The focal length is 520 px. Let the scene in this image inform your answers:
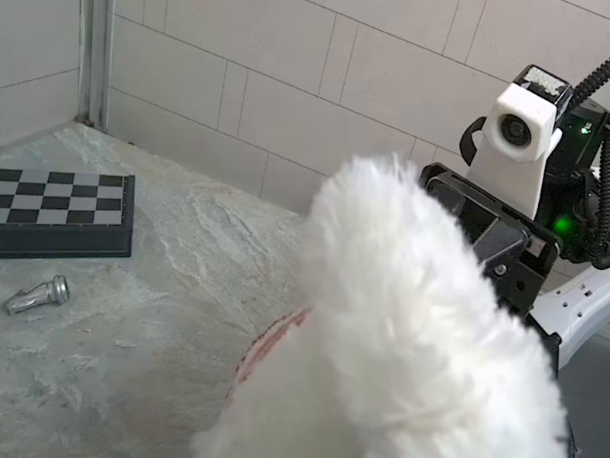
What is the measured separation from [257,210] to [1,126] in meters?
0.38

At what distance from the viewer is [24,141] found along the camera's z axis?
92.8 cm

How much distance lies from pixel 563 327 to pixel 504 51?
15.95 inches

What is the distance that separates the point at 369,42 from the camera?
0.79 m

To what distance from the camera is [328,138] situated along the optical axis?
89.0 cm

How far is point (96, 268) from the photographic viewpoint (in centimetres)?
72.4

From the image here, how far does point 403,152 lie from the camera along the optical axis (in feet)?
2.78

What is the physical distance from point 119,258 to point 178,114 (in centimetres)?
32.5

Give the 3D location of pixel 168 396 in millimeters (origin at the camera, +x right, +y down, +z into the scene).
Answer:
(-124, 153, 597)

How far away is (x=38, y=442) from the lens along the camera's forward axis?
21.54 inches

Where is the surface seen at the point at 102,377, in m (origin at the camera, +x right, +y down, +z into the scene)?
(-0.186, 0.132, 0.606)

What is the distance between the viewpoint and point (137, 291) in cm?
70.7

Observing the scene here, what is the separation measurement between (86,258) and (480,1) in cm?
60.4

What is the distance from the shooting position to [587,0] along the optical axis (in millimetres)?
634

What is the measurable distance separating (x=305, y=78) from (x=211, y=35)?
0.17 meters

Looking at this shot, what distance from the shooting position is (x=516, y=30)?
693mm

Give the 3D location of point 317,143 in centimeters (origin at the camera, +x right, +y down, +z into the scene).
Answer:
(2.6, -13.6, 90.2)

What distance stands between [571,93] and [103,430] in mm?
497
